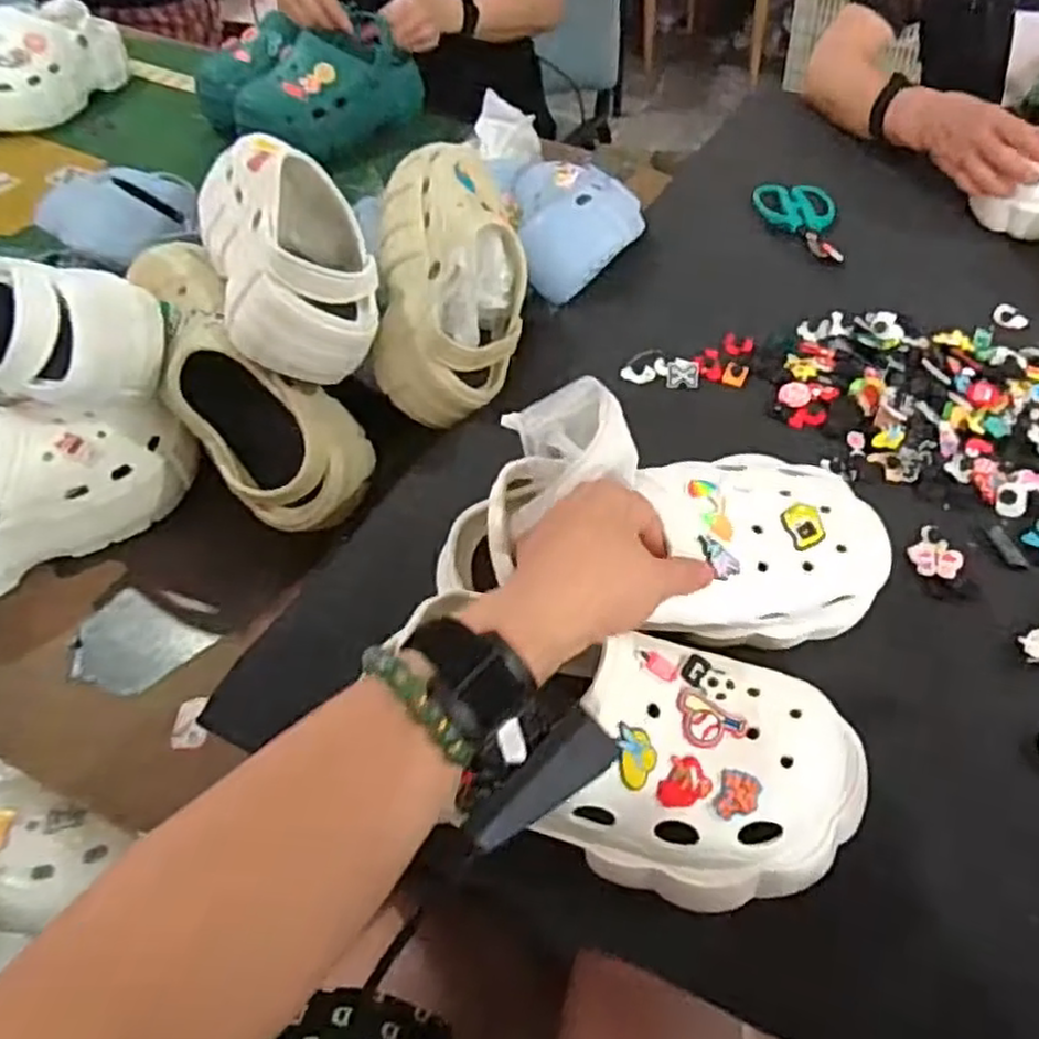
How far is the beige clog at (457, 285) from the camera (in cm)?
68.7
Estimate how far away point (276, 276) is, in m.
0.62
